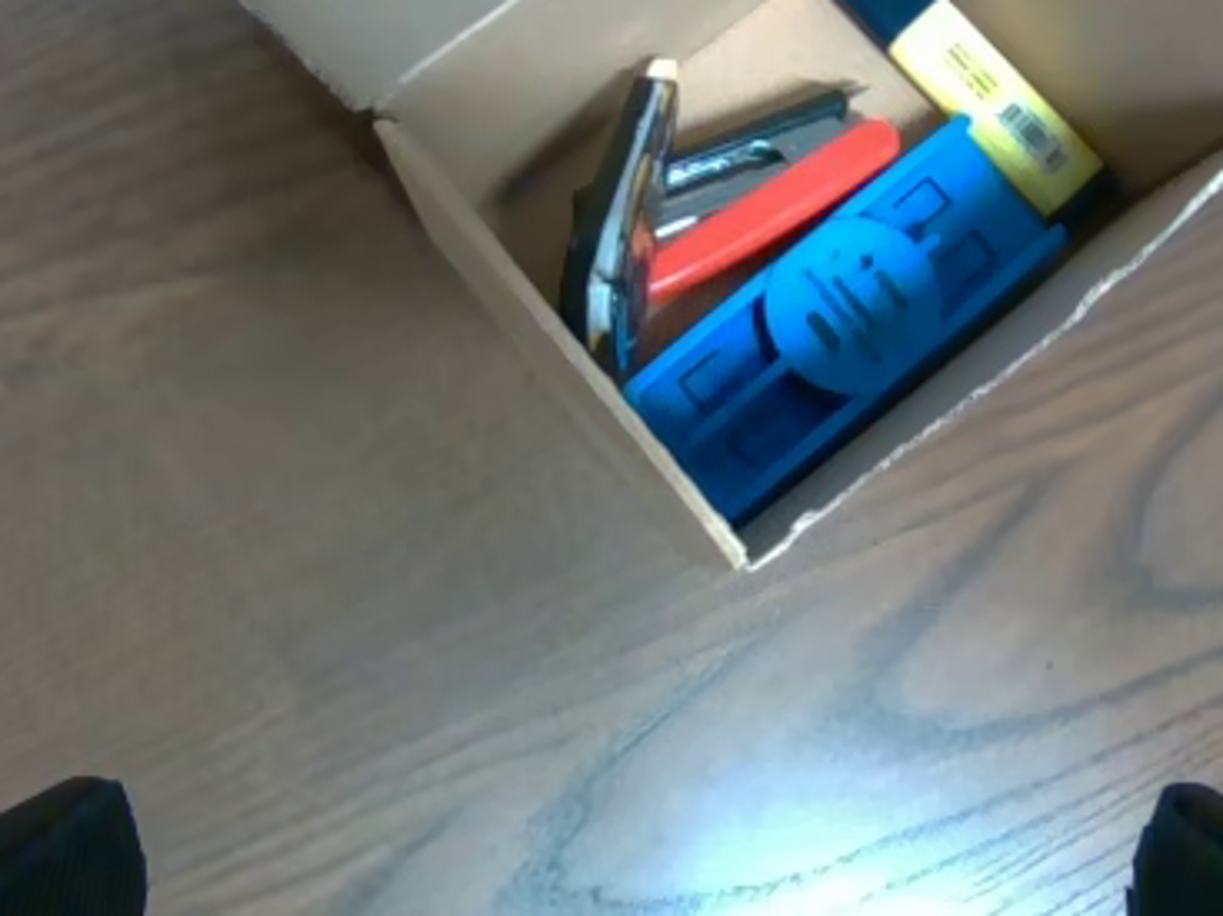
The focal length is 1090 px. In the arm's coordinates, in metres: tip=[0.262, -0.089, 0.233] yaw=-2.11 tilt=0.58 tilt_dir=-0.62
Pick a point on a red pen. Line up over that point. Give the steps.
Red pen: pixel (831, 174)
Spot straight below the gripper: (580, 663)
Gap right in the image ≈ 0.073 m
Gap up in the image ≈ 0.150 m
Image right, in the arm's axes = (cos(yaw), sin(yaw)) = (cos(-2.11), sin(-2.11)) = (-0.513, -0.858)
Image up, in the arm's axes = (-sin(yaw), cos(yaw)) = (0.858, -0.513)
Move = gap right × image right + gap up × image up = 0.073 × (-0.513, -0.858) + 0.150 × (0.858, -0.513) = (0.091, -0.140) m
Goal = tip + move = (0.262, -0.089) + (0.091, -0.140) = (0.353, -0.229) m
Length of the move = √(0.091² + (-0.140)²) = 0.167 m
Lined up already (within 0.02 m)? 0.167 ≥ 0.02, so no
